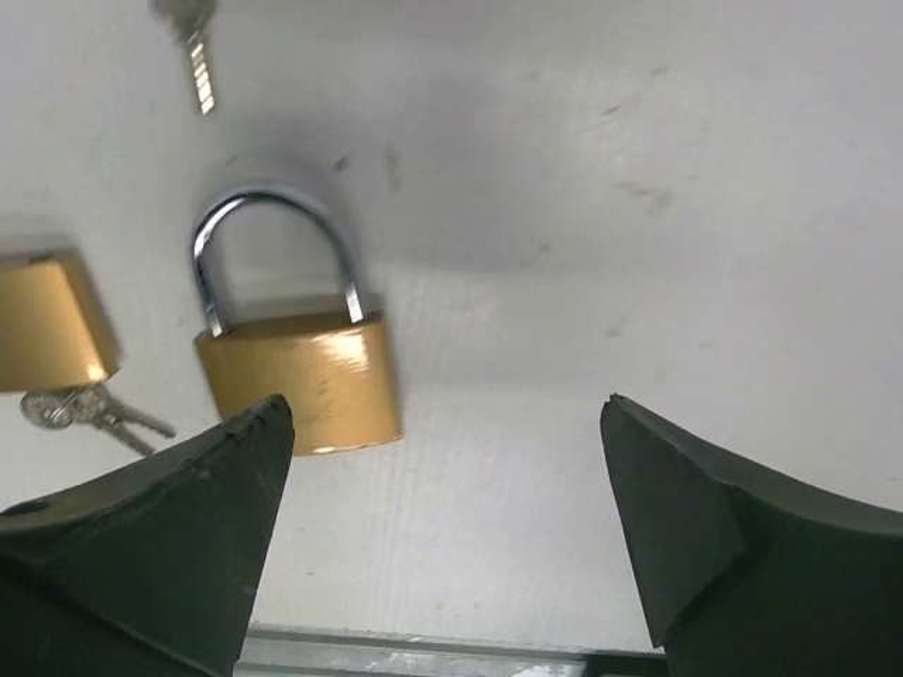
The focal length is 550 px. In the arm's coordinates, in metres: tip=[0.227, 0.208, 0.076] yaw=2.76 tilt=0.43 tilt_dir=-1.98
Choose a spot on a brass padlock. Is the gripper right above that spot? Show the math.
Brass padlock: at (328, 360)
Going straight down, the gripper lands at: (448, 321)
Gap right in the image ≈ -0.042 m
Gap up in the image ≈ -0.008 m
Image right, in the arm's axes = (cos(yaw), sin(yaw)) = (cos(2.76), sin(2.76)) = (-0.928, 0.372)
Image up, in the arm's axes = (-sin(yaw), cos(yaw)) = (-0.372, -0.928)
Move = gap right × image right + gap up × image up = -0.042 × (-0.928, 0.372) + (-0.008) × (-0.372, -0.928) = (0.042, -0.008) m
Target = tip + move = (0.227, 0.208) + (0.042, -0.008) = (0.269, 0.200) m
Length of the move = √(0.042² + (-0.008)²) = 0.043 m
Lined up (within 0.02 m)? 0.043 ≥ 0.02, so no
